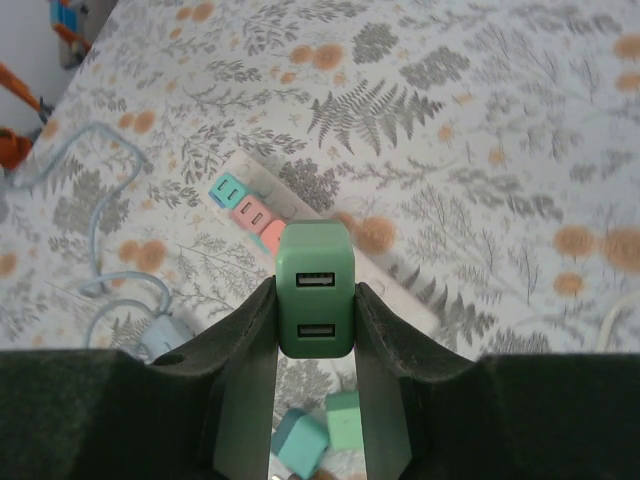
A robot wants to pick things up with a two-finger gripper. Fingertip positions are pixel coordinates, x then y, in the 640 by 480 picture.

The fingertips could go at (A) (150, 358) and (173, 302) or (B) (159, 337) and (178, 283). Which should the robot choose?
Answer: A

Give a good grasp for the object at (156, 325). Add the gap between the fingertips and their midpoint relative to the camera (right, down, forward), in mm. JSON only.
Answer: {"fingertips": [[152, 356], [174, 305]], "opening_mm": 62, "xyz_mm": [-182, 107, 452]}

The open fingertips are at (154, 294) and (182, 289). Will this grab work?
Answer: Yes

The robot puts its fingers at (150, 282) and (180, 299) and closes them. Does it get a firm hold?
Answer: Yes

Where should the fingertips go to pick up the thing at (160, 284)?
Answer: [[151, 303], [185, 278]]

